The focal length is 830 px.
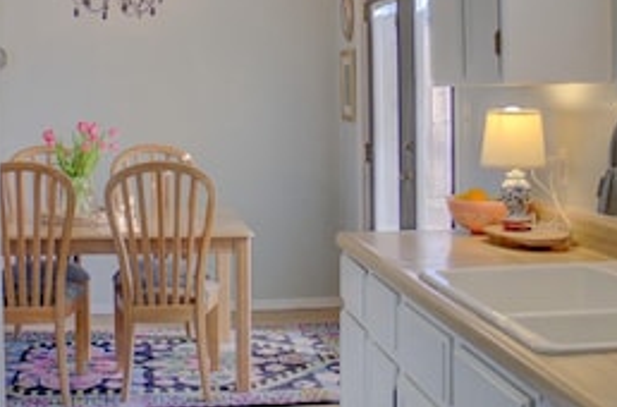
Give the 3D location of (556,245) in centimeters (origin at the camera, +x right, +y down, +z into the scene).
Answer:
(64, 10, 227)

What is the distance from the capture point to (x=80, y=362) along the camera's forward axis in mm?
3890

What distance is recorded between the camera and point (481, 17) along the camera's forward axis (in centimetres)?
231

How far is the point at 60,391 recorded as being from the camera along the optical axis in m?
3.73

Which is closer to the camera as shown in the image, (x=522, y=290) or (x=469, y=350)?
(x=469, y=350)

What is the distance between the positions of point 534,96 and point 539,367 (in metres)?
1.39

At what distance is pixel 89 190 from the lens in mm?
4043

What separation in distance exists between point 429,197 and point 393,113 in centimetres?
64

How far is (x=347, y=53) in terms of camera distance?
16.0 feet

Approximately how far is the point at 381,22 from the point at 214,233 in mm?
1534

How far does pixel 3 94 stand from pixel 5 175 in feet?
5.31

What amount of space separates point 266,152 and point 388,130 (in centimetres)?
106

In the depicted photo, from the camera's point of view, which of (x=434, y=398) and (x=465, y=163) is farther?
(x=465, y=163)

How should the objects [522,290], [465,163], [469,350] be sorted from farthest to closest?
[465,163]
[522,290]
[469,350]

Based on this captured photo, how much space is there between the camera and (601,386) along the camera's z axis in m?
1.29

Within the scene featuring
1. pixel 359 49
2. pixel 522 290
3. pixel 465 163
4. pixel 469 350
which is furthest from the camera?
pixel 359 49

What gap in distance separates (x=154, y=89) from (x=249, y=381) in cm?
203

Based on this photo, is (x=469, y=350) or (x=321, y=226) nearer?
(x=469, y=350)

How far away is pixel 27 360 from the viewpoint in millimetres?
4164

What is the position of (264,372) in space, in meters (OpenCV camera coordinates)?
(-0.23, 0.80, 4.13)

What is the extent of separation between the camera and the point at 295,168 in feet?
17.3

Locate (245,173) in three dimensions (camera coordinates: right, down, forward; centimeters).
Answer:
(-41, -20, 522)

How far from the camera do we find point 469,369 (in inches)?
66.1
